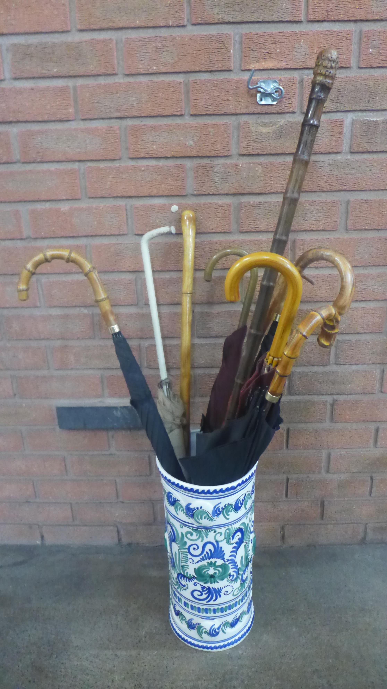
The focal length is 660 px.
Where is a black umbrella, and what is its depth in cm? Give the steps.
Pixel: (122, 356)
Edges: (52, 251), (182, 478)
Span in pixels = sqrt((182 - 52)^2 + (478 - 251)^2) = 262 px
True span: about 53.3 cm
Distance = focal length * true span / span in pixels = 660 * 53.3 / 262 = 134.3 cm
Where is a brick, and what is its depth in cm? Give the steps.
Pixel: (291, 48)
Edges: (241, 52), (350, 44)
Span in pixels = sqrt((350 - 241)^2 + (52 - 44)^2) = 109 px
True span: about 22.2 cm
Distance = focal length * true span / span in pixels = 660 * 22.2 / 109 = 134.4 cm
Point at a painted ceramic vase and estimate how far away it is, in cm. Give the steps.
Pixel: (210, 561)
Edges: (206, 486), (213, 650)
Span in pixels = sqrt((213 - 206)^2 + (650 - 486)^2) = 164 px
True span: about 34.7 cm
Distance = focal length * true span / span in pixels = 660 * 34.7 / 164 = 139.6 cm
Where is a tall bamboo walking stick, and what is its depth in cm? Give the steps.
Pixel: (287, 212)
Edges: (232, 416), (331, 49)
Span in pixels = sqrt((331 - 232)^2 + (416 - 49)^2) = 380 px
True span: about 70.8 cm
Distance = focal length * true span / span in pixels = 660 * 70.8 / 380 = 123.0 cm
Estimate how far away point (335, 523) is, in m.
1.715
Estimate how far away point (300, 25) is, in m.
1.325
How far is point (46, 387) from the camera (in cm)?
161.0
